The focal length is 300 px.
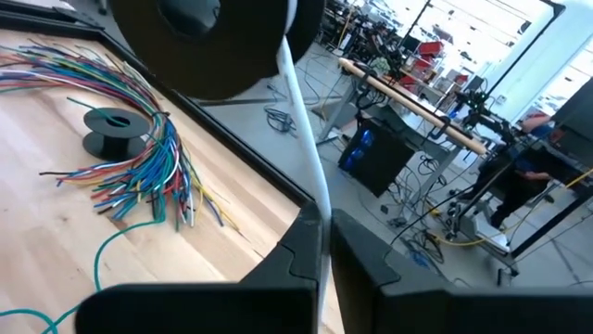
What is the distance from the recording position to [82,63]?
45.2 cm

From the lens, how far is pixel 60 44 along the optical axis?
0.484 meters

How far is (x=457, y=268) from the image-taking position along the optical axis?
82.76 inches

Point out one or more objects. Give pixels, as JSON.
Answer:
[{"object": "thin white cord", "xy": [306, 139]}]

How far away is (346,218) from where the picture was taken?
0.094 metres

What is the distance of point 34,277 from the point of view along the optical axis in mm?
219

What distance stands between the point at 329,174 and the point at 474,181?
5.761 ft

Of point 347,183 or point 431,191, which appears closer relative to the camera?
point 347,183

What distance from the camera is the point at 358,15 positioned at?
4276 mm

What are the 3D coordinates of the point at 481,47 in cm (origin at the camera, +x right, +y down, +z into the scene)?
(218.0, -143.5, 353.0)

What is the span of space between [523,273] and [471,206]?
703 millimetres

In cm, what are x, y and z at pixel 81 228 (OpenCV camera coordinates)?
(-19.4, 5.4, 26.4)

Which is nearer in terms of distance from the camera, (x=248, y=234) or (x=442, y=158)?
(x=248, y=234)

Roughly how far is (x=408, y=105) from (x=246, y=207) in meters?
1.962

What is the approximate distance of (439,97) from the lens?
2.275 meters

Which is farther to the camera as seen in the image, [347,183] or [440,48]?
[440,48]

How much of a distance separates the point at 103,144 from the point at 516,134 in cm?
275.8

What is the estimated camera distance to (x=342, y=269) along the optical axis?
8.3 centimetres
